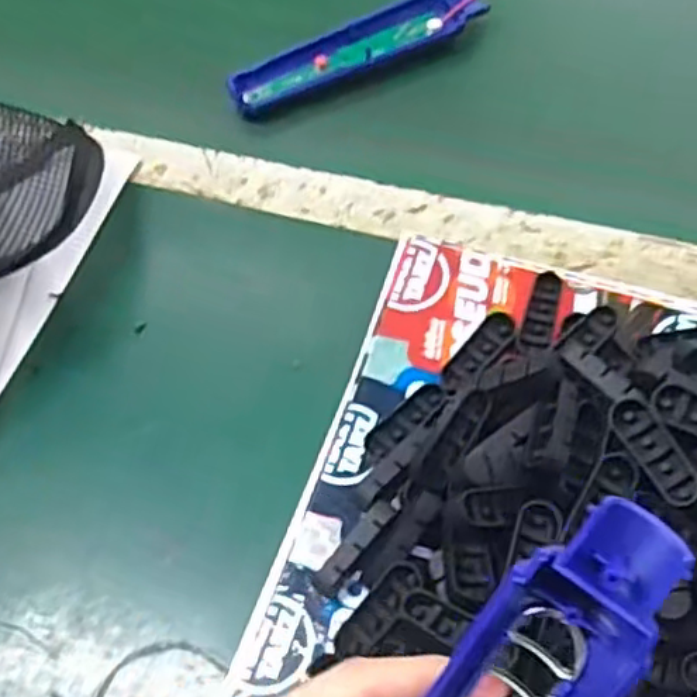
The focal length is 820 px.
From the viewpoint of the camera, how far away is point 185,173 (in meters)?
0.50

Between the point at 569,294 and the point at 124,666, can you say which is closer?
the point at 124,666

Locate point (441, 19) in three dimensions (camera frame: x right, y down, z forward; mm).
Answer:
(60, -211, 535)

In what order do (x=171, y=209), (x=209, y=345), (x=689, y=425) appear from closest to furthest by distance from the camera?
(x=689, y=425)
(x=209, y=345)
(x=171, y=209)

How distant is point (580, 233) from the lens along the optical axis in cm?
44.8

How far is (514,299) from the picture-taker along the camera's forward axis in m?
0.41

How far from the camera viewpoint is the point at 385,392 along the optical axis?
39.5 centimetres

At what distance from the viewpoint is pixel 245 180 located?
0.49 metres

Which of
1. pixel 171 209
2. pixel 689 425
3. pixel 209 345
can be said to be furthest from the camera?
pixel 171 209

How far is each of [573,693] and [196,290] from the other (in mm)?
305

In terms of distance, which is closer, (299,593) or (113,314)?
(299,593)

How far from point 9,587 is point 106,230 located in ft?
0.69

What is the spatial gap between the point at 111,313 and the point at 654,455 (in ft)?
0.95

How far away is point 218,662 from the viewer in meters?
0.35

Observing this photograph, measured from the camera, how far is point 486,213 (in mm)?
462

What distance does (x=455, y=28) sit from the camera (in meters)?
0.54

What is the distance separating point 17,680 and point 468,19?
0.45 m

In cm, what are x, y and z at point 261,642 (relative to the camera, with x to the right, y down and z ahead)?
(-3.7, 12.4, 34.2)

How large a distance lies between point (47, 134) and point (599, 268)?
0.33 m

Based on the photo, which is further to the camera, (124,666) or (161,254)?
(161,254)

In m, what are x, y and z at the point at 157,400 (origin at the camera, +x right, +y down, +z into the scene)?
(-0.098, 0.027, 0.422)

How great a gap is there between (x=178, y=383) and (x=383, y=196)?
0.526 feet

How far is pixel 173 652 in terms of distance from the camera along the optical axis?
1.148ft
